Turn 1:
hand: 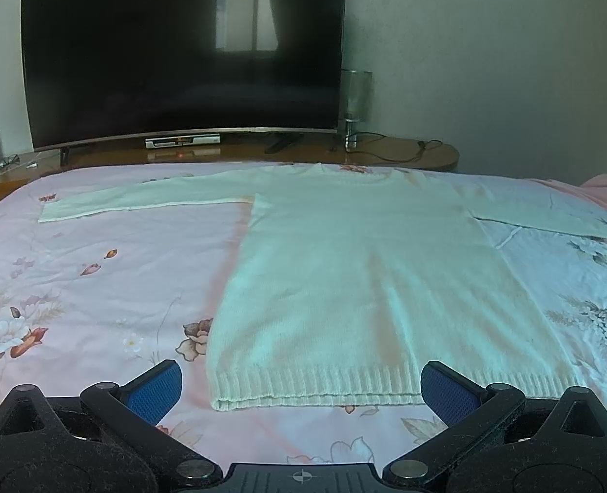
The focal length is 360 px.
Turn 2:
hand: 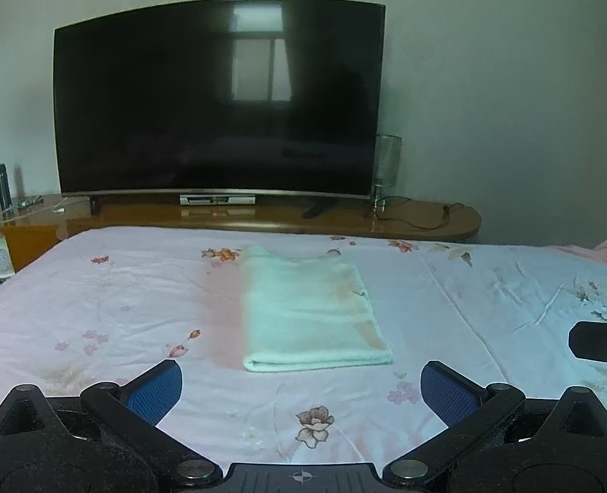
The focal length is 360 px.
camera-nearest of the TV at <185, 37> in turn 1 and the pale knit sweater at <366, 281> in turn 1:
The pale knit sweater.
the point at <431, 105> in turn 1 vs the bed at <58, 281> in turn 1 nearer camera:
The bed at <58, 281> in turn 1.
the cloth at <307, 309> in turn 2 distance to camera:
489 mm.
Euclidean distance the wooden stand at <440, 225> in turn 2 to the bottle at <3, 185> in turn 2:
1899 mm.
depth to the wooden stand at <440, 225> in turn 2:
1237 mm.
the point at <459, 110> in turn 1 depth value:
1383 mm.
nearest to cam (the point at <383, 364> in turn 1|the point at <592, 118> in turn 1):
The point at <383, 364> in turn 1.
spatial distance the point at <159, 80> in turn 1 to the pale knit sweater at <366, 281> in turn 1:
1054 mm.
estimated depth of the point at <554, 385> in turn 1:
267 mm.
